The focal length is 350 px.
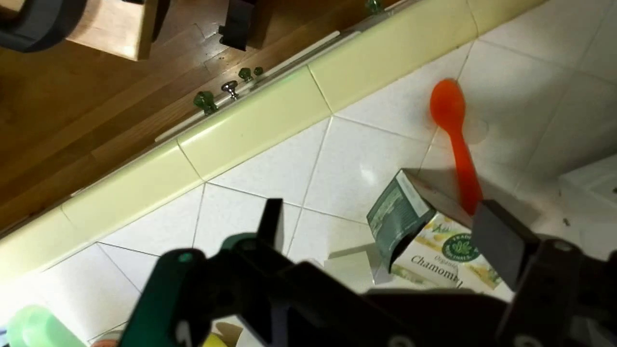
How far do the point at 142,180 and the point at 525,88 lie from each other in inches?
16.02

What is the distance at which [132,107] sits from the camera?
4.174 ft

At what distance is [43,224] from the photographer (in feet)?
1.310

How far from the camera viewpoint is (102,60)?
1222 mm

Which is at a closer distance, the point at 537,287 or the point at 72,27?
the point at 537,287

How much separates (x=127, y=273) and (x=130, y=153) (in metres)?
1.033

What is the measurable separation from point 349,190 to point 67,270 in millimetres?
348

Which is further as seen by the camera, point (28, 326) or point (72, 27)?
point (28, 326)

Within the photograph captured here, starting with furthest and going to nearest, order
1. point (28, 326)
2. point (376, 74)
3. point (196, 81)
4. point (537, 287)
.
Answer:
1. point (196, 81)
2. point (28, 326)
3. point (376, 74)
4. point (537, 287)

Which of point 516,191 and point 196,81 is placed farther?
point 196,81

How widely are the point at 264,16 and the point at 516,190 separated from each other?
1016mm

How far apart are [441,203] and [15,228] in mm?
477

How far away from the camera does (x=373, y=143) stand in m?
0.371

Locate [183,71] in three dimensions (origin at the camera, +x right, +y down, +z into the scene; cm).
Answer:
(-44.3, -36.1, 122.9)

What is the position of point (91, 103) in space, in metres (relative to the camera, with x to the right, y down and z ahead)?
(-0.790, -0.257, 1.271)

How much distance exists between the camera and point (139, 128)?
1.297 meters

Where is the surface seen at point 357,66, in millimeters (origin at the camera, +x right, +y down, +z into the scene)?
(45, -105, 342)

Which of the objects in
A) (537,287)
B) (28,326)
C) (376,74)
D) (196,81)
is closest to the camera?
(537,287)

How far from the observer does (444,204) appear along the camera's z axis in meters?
0.327

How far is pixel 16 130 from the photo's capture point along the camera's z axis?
4.291 feet

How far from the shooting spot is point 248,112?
0.356m

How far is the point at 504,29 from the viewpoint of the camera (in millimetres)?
334

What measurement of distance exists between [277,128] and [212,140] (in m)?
0.068
